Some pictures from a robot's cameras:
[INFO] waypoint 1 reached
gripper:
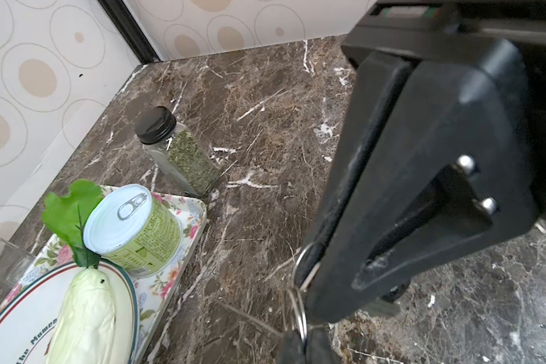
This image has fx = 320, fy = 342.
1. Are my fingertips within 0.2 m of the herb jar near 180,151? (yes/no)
No
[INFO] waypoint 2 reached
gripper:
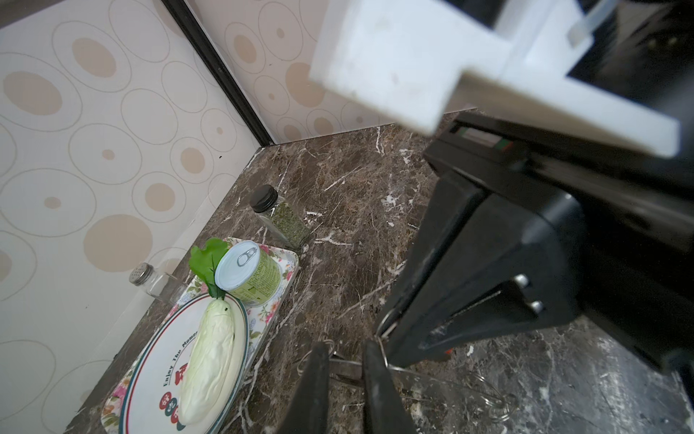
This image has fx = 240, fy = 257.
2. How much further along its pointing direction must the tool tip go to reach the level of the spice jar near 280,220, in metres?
0.269 m
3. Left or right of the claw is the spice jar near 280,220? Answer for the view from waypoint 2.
Left
